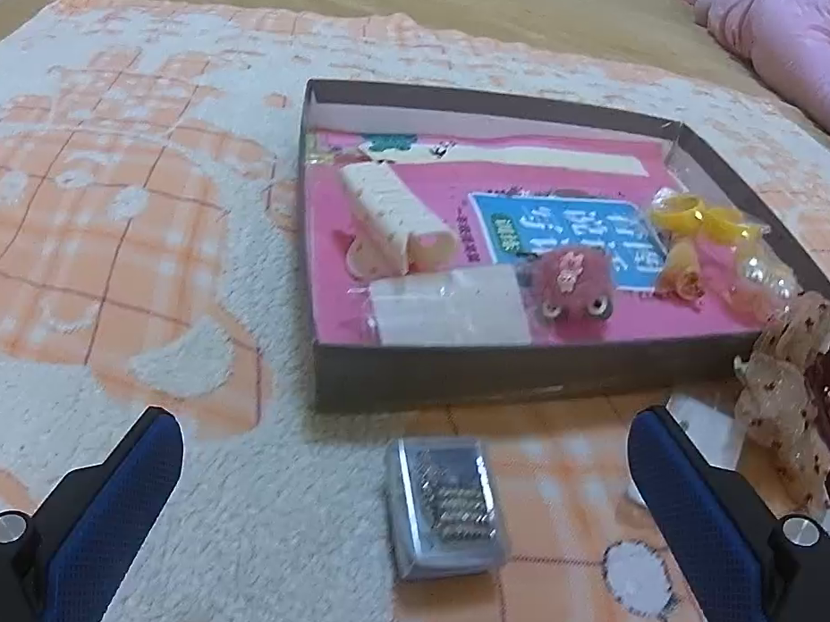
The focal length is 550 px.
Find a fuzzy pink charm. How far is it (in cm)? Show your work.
Location: (573, 285)
Edges: (571, 246), (574, 319)
Size in pixels = sqrt((574 - 571)**2 + (319 - 246)**2) = 73 px
Real size ~ 3.3 cm
Distance = focal length * real size / size in pixels = 550 * 3.3 / 73 = 24.9 cm
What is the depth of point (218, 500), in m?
0.16
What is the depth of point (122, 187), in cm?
27.9
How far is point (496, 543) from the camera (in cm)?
14.6
